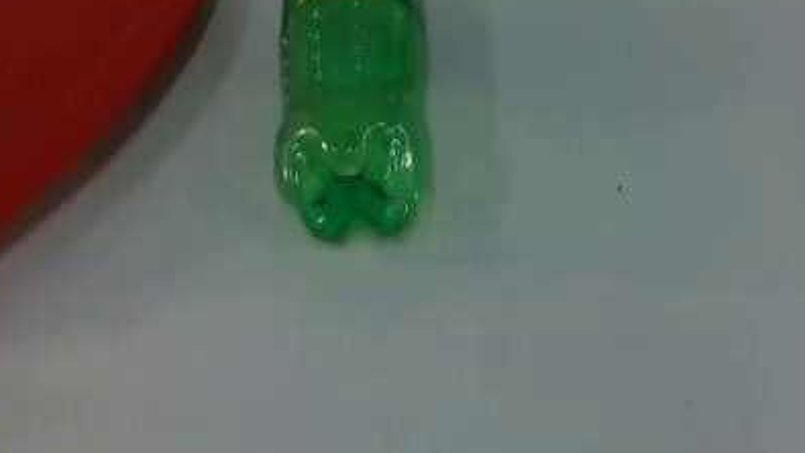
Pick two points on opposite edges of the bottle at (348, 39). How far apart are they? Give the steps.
Actual span ≈ 6.0 cm
Endpoints: (282, 39), (424, 39)
Apparent span = 424 - 282 = 142 px
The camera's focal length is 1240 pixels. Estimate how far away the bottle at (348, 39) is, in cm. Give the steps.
Depth = focal length × actual span / apparent span = 1240 × 6.0 / 142 = 52.4 cm
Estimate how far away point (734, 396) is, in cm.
46.3
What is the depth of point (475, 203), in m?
0.528
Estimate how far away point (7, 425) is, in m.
0.458
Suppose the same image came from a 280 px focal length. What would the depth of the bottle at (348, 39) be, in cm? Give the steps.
Depth = focal length × actual span / apparent span = 280 × 6.0 / 142 = 11.8 cm
